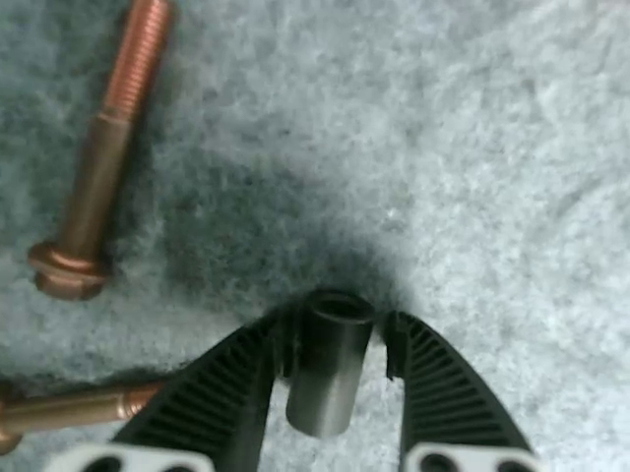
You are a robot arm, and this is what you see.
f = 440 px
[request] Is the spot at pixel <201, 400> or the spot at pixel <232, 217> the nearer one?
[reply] the spot at pixel <201, 400>
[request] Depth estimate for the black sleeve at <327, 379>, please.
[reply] 0.105 metres
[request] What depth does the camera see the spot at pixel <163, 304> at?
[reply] 0.117 metres
